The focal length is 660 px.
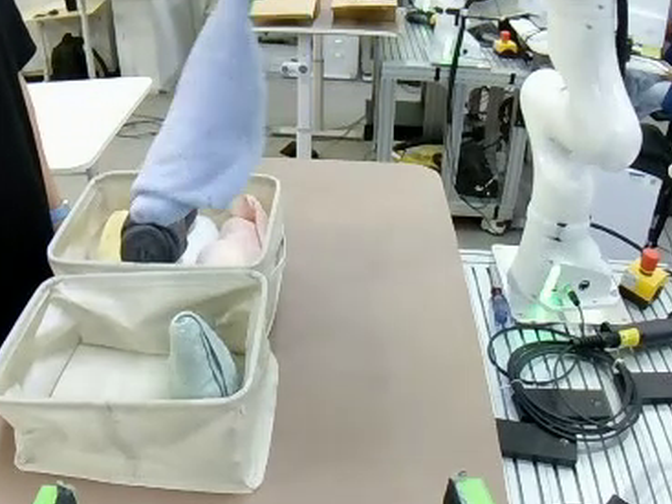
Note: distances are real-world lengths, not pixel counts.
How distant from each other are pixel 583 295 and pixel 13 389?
95.1 cm

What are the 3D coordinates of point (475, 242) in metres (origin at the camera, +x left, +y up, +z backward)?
(-0.609, 0.046, -2.862)

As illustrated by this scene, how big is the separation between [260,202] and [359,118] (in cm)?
325.6

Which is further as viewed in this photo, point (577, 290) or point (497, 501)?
point (577, 290)

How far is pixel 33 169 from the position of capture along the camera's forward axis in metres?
0.89

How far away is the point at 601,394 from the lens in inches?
38.78

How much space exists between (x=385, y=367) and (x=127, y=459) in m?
0.34

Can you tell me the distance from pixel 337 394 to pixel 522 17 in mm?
2376

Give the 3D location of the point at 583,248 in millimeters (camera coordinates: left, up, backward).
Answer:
(-446, 14, -1142)

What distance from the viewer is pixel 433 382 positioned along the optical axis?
2.651ft

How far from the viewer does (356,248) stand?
1046 millimetres

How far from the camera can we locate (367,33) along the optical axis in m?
2.27

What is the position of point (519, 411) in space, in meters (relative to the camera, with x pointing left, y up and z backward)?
(-0.283, -0.235, -0.964)

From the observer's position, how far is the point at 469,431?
0.74 metres

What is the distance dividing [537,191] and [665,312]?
35.7 cm

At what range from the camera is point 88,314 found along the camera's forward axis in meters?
0.77

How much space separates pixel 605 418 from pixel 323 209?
57.8 centimetres

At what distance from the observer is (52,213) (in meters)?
0.98

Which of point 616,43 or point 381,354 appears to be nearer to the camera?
point 381,354

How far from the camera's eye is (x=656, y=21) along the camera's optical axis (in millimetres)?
2858

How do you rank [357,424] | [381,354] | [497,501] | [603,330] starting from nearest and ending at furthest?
[497,501]
[357,424]
[381,354]
[603,330]

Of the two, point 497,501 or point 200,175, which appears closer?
point 200,175

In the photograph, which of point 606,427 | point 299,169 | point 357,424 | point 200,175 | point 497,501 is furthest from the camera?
point 299,169
